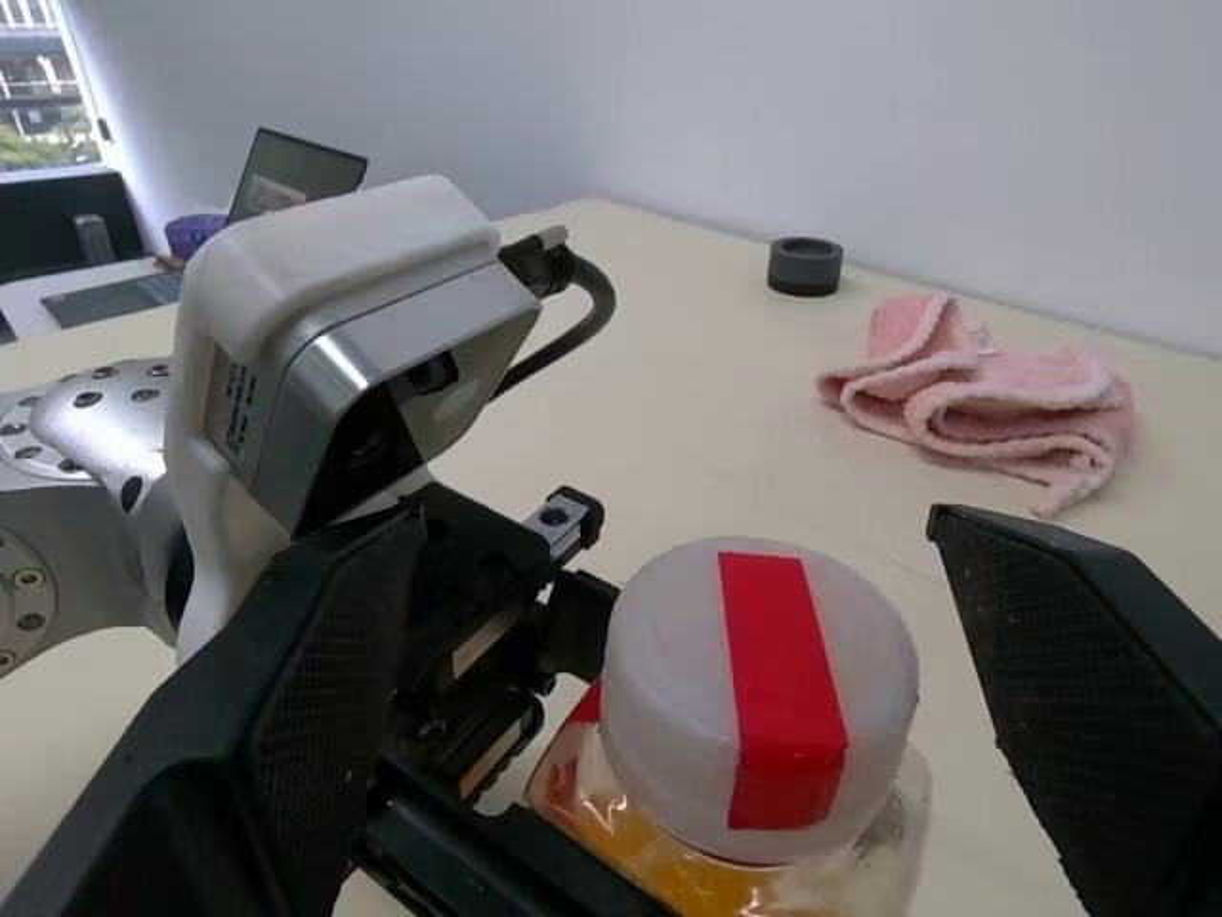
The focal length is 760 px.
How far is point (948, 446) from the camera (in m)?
0.427
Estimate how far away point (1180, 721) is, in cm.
6.0
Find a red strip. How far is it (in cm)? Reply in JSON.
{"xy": [791, 721], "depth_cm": 8.6}
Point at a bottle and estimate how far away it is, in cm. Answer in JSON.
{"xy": [736, 765], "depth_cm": 8.4}
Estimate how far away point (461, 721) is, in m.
0.161
